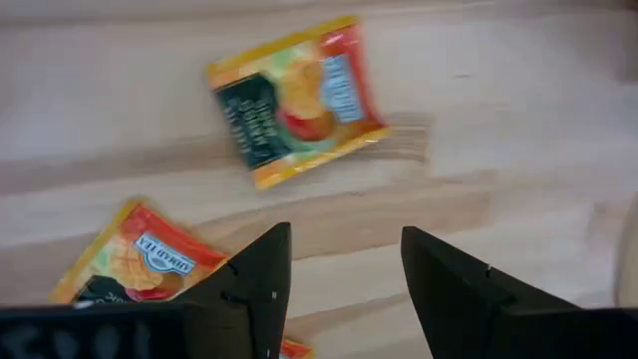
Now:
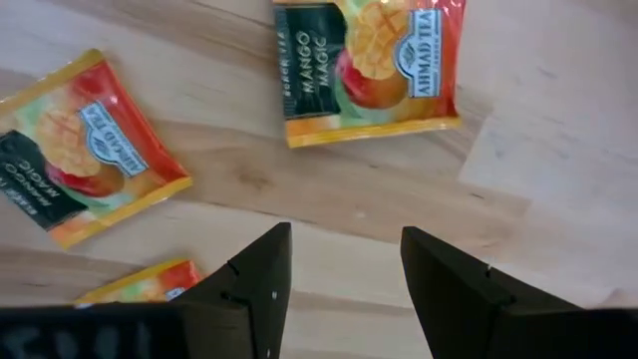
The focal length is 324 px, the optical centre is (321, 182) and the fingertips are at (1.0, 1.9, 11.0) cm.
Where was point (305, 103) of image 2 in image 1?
[263, 152]
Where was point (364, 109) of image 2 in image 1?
[311, 142]
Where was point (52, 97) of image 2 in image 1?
[112, 242]
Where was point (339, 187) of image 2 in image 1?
[337, 216]
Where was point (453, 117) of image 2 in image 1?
[380, 127]
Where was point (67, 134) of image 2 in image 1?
[131, 263]
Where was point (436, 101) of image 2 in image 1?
[363, 120]
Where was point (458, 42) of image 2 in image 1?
[365, 71]
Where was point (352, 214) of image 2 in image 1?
[359, 233]
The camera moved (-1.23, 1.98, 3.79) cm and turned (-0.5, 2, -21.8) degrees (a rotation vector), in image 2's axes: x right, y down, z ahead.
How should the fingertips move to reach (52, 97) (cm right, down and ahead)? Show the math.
Same point in image 1: (112, 242)
Lens distortion: small
Corrected for the turn = (112, 242) rotated by (0.5, -2, 21.8) degrees = (89, 155)
Parallax in y = 155 - 97 = 58 px
Pixels from centre = 155 - 182 = -27 px
Depth = (focal length · move down - pixels from centre · move ahead) / parallax = (324 · 1.98 - (-27) · 3.79) / 58 = (641.52 - (-102.33)) / 58 = 743.85 / 58 = 12.8 cm
Right of the camera ≈ -10.8 cm
Down from the camera ≈ -3.4 cm
Offset = (right, down, depth) - fingertips = (-10.8, -3.4, 12.8) - (1.0, 1.9, 11.0) = (-11.8, -5.3, 1.8) cm
Between the fingers? no
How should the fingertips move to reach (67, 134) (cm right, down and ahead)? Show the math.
Same point in image 1: (131, 263)
Lens distortion: small
Corrected for the turn = (131, 263) rotated by (0.5, -2, 21.8) degrees = (99, 182)
Parallax in y = 182 - 134 = 48 px
Pixels from centre = 182 - 182 = 0 px
Depth = (focal length · move down - pixels from centre · move ahead) / parallax = (324 · 1.98 - 0 · 3.79) / 48 = (641.52 - 0) / 48 = 641.52 / 48 = 13.4 cm
Right of the camera ≈ -10.7 cm
Down from the camera ≈ -2.0 cm
Offset = (right, down, depth) - fingertips = (-10.7, -2.0, 13.4) - (1.0, 1.9, 11.0) = (-11.7, -3.9, 2.4) cm
Between the fingers? no
